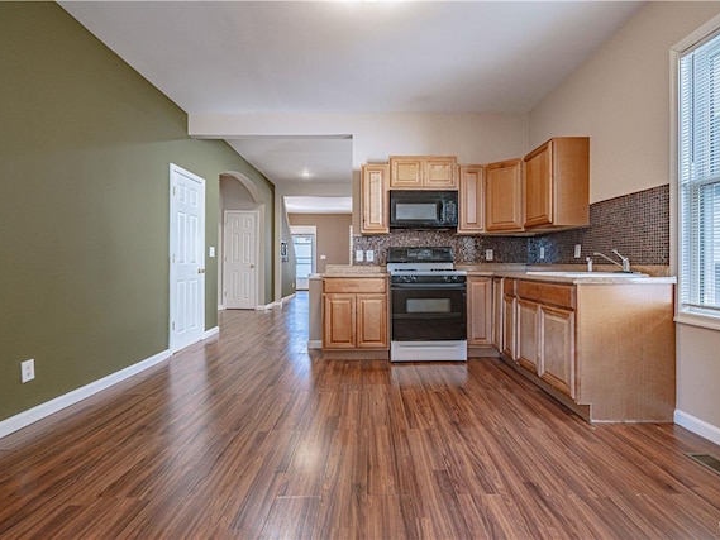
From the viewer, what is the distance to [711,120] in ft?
7.00

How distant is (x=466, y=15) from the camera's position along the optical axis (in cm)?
262

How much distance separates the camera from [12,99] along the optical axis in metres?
2.20

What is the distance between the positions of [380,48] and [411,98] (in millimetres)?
964

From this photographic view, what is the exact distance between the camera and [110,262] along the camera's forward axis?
3.08 meters

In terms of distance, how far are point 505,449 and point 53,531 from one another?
1.90 metres

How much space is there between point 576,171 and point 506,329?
1.48 m

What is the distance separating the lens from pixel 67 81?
103 inches

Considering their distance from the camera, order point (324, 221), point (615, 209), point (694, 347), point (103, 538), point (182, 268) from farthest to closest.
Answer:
point (324, 221) > point (182, 268) > point (615, 209) > point (694, 347) > point (103, 538)

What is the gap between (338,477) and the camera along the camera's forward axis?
5.59ft

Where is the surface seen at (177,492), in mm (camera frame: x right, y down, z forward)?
(-743, 908, 1595)

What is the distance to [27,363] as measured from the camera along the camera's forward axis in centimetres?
230

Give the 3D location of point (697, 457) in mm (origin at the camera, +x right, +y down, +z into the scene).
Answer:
(1622, 899, 1884)

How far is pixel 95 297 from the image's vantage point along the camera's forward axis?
2903 millimetres

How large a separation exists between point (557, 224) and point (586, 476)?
2.10m

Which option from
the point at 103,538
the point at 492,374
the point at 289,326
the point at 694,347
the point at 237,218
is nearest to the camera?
the point at 103,538

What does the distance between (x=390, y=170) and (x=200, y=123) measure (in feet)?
7.22

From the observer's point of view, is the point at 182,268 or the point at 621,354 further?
the point at 182,268

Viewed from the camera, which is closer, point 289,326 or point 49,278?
point 49,278

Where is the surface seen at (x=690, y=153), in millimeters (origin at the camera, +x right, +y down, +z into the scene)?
(1882, -663, 2236)

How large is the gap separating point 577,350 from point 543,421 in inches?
18.6

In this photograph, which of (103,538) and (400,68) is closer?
(103,538)

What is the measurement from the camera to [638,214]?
2614 mm
